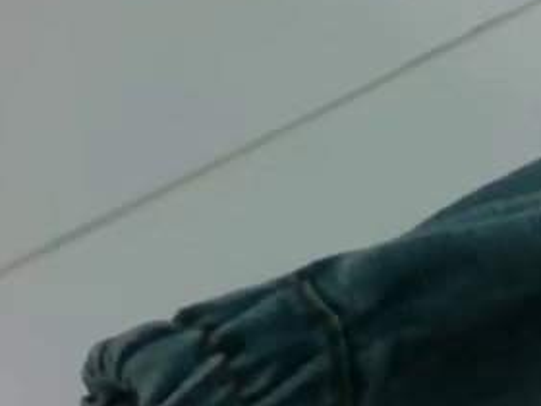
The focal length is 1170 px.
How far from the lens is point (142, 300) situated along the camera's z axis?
32.8 centimetres

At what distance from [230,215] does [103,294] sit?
1.91 inches

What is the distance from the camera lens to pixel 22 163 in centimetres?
39.6

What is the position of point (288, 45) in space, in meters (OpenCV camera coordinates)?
(0.007, -0.059, 0.442)

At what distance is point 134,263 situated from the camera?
1.123 feet

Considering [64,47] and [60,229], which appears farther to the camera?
[64,47]

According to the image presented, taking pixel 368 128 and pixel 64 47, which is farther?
pixel 64 47

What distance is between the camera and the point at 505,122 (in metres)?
0.380

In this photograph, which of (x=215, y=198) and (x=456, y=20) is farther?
(x=456, y=20)

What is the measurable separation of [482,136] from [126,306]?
0.128 metres

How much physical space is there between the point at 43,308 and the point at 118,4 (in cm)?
19.4

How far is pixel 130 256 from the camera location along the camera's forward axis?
346 millimetres

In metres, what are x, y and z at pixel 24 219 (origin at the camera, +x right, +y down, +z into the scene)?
(-0.078, 0.005, 0.369)

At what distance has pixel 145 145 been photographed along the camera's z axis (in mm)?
396

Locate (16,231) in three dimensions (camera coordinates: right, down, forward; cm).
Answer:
(-7.9, 0.9, 36.5)

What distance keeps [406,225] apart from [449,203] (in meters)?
0.015

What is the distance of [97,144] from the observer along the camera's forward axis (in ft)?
1.314

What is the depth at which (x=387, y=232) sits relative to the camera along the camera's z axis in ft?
1.109

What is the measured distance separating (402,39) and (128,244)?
0.468ft

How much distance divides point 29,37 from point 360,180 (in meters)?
0.178

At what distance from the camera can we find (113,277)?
1.110 ft
